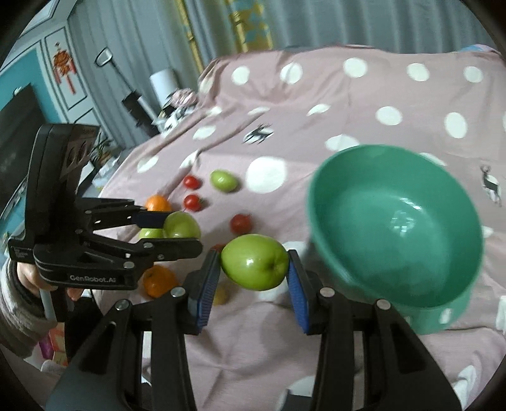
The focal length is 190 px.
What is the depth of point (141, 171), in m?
0.491
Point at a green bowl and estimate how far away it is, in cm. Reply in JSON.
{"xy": [396, 229], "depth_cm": 20.6}
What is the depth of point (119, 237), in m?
0.284
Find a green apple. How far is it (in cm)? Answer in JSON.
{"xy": [253, 260], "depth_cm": 10.1}
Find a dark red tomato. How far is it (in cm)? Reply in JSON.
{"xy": [190, 181], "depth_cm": 35.5}
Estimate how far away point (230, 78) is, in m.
0.605
